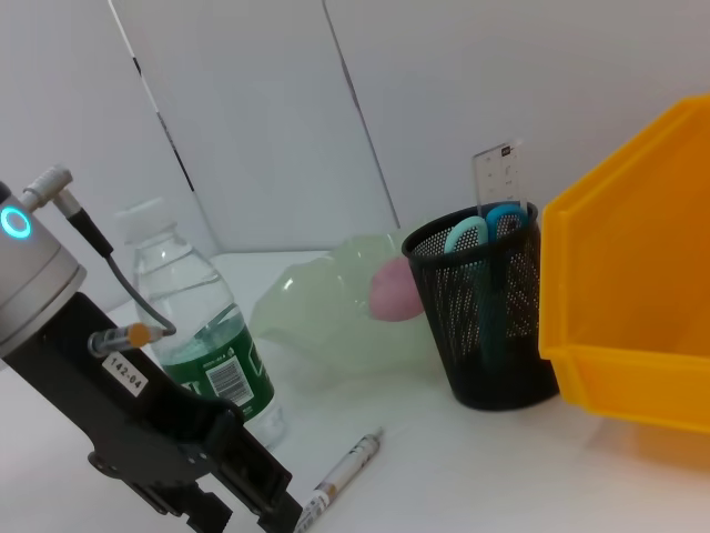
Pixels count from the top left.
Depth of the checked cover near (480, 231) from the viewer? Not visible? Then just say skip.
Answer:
skip
What's the range from the camera to the pale green plate near (334, 322)? Not visible? Then just say skip.
Answer:
58.2 centimetres
